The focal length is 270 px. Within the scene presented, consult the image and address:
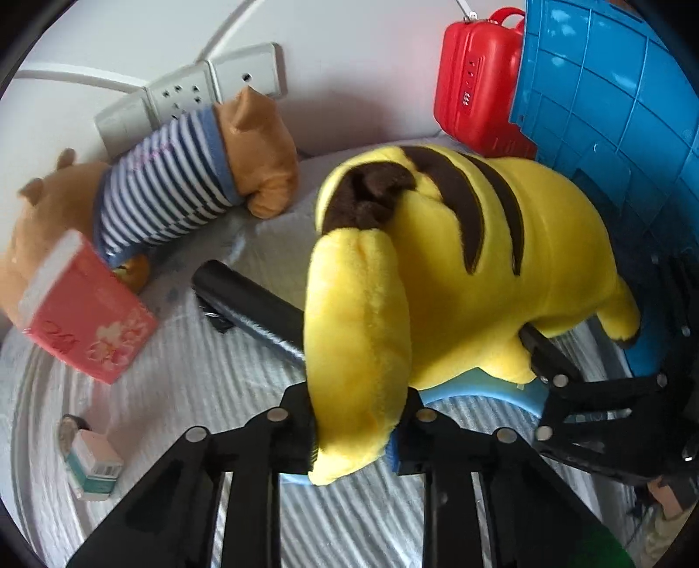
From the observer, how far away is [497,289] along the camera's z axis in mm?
106

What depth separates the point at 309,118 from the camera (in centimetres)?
32.5

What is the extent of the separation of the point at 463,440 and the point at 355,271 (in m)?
0.06

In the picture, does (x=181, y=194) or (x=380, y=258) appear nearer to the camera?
(x=380, y=258)

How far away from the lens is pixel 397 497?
0.442 feet

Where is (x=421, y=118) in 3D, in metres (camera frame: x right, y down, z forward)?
(0.130, -0.313, 0.392)

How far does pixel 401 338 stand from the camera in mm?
83

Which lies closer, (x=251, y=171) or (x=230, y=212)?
(x=251, y=171)

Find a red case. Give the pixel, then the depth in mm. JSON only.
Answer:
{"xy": [475, 83], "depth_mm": 246}

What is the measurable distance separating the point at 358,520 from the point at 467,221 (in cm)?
18.2

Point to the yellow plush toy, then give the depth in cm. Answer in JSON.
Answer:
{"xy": [454, 271], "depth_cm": 10.1}

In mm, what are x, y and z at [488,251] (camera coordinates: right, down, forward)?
(59, -18, 101)

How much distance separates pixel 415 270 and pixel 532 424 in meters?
0.17

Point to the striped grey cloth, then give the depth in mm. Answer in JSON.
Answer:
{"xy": [209, 393], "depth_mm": 173}

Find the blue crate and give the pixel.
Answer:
(611, 108)

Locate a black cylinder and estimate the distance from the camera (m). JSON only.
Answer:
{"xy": [248, 301], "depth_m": 0.185}

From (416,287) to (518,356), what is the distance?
0.08m

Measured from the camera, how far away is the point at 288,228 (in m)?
0.26

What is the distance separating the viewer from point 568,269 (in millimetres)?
110

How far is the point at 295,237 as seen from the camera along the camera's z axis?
0.835ft

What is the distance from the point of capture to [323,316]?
8.5 cm

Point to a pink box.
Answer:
(87, 313)
